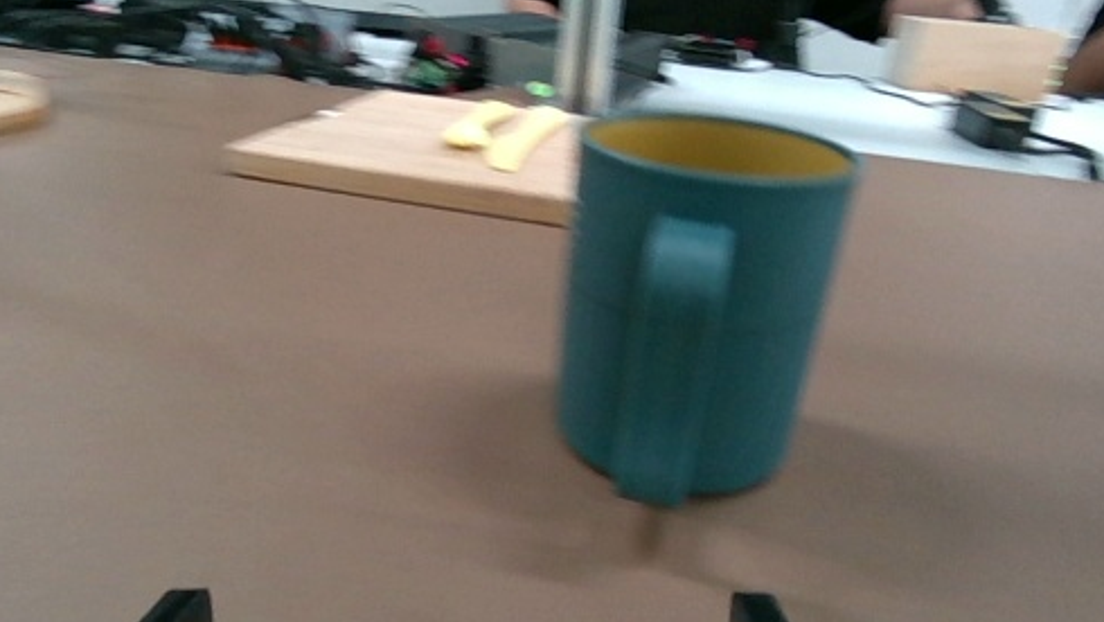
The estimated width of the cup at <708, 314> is 0.073 metres.
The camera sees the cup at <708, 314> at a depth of 0.207 metres.
